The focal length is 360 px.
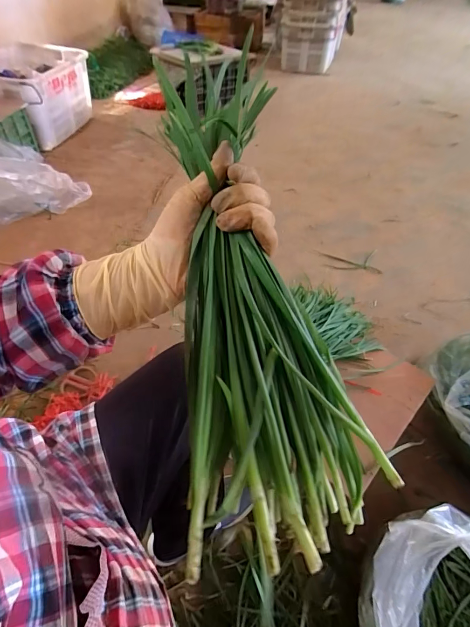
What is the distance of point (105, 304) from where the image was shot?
0.301 metres

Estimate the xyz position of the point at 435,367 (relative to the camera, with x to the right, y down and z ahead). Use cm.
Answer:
(44.5, 12.0, 80.3)

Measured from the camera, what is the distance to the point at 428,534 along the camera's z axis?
0.529 m

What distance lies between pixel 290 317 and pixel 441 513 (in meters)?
0.550

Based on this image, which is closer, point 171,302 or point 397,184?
point 171,302

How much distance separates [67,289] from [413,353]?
3.600 ft

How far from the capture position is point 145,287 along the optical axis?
29.7 cm

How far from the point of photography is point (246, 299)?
10.36 inches

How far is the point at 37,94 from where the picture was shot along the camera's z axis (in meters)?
2.019

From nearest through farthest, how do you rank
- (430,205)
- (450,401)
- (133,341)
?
(450,401) → (133,341) → (430,205)

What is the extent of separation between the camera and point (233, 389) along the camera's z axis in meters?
0.245

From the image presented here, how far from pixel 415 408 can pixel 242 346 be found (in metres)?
0.587

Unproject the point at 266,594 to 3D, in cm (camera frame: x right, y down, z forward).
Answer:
(3.8, 34.5, 44.5)

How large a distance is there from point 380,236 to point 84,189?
1398 millimetres

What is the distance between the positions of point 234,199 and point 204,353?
11.9cm

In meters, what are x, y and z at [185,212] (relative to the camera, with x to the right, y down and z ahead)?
(-0.039, -0.079, 0.282)

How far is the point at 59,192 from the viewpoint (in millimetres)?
1595

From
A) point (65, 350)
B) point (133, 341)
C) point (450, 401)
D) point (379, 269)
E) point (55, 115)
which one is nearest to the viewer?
point (65, 350)

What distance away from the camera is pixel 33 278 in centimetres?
28.7

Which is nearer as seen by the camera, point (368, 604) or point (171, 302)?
point (171, 302)

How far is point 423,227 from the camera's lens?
1.654 metres

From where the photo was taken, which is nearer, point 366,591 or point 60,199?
point 366,591

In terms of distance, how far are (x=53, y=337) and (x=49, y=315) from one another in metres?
0.017
